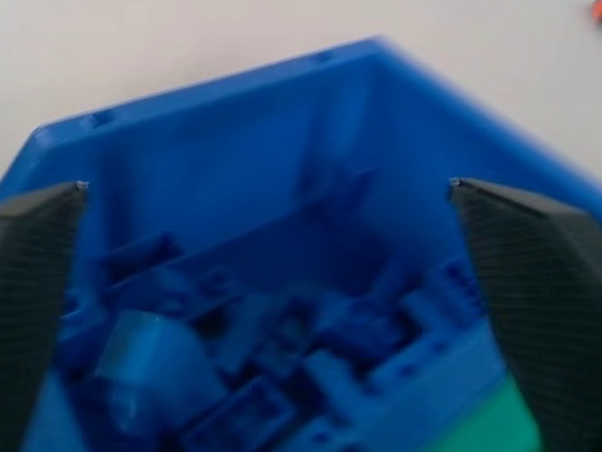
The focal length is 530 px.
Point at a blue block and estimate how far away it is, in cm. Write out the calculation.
Position in the image: (256, 412)
Endpoints: (220, 407), (255, 450)
Size in the image = √((255 − 220)² + (450 − 407)²) = 55 px
True size ≈ 1.7 cm
Distance from the camera = focal length × true size ÷ size in the image = 530 × 1.7 ÷ 55 = 16.4 cm
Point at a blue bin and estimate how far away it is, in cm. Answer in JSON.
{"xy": [268, 214], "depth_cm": 25.0}
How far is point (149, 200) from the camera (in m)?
0.202
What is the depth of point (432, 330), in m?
0.194
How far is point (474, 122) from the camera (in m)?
0.206
